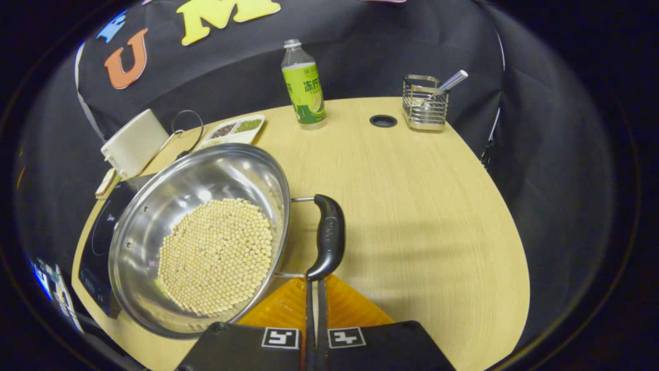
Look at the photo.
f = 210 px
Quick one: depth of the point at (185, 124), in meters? 0.614 meters.
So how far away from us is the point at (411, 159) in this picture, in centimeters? 28.9 centimeters.
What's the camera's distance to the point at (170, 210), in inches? 9.6 inches.
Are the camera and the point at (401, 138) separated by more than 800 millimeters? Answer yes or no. No.
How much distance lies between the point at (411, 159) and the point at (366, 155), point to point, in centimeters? 7.2 centimeters.
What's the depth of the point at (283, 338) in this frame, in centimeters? 5.5 centimeters.
